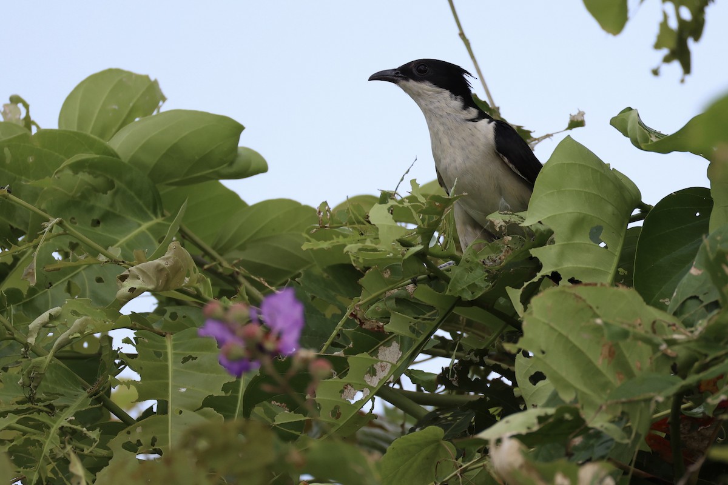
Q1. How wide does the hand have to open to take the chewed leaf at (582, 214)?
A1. About 67 millimeters

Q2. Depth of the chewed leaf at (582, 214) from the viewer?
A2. About 722 millimeters

